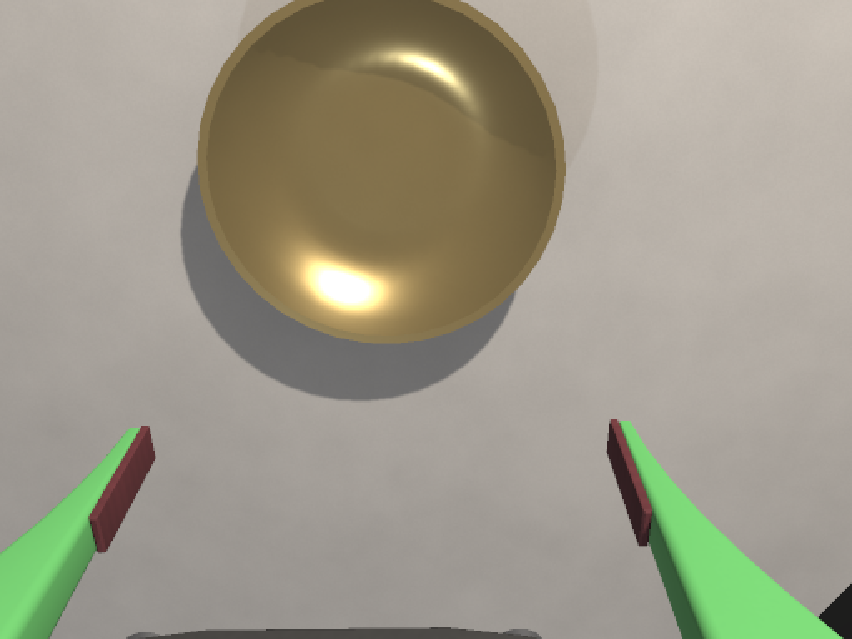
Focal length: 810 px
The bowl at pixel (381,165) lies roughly 15.4 cm from the fingertips.
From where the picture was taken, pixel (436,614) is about 36.1 cm away.
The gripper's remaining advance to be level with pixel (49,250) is 15.8 cm.
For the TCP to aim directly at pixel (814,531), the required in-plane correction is 17.0 cm to the right and 15.0 cm down.
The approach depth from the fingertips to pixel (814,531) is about 15.4 cm.
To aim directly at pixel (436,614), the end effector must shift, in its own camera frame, down.
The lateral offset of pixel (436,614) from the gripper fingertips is 1.2 cm to the right.
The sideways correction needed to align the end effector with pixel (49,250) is 12.9 cm to the left.
